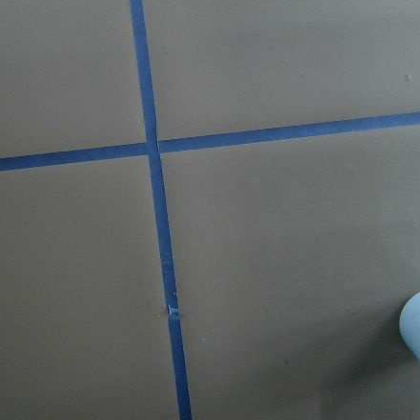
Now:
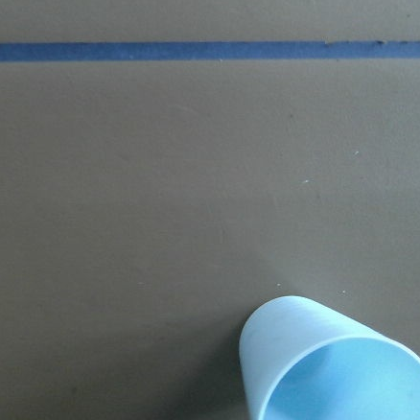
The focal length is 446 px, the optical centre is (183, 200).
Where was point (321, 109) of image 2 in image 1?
out of view
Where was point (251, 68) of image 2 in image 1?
[393, 133]
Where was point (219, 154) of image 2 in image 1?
[375, 194]
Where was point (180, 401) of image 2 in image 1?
[359, 366]
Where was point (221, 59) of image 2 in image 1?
[372, 129]
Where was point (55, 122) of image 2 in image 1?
[263, 182]
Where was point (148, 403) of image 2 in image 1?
[336, 368]
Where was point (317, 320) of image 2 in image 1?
out of view
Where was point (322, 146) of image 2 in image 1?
out of view
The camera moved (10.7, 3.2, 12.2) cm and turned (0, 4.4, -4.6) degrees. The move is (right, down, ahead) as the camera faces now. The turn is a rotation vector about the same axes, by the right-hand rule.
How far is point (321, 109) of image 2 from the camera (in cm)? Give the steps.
Same point in image 1: out of view, so can't triangulate
Depth by eye ~ 25.5 cm
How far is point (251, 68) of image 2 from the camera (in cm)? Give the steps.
Same point in image 1: (393, 133)
Lens distortion: small
With the camera's turn undone = (393, 133) rotated by (0, -4.4, 4.6) degrees = (357, 150)
Disparity in x = 357 - 251 = 106 px
Pixels from centre = 357 - 183 = 174 px
Depth = (focal length * move right - pixels from centre * move ahead) / disparity = (446 * 10.7 - 174 * 12.2) / 106 = (4772.2 - 2122.8) / 106 = 2649.4 / 106 = 25.0 cm
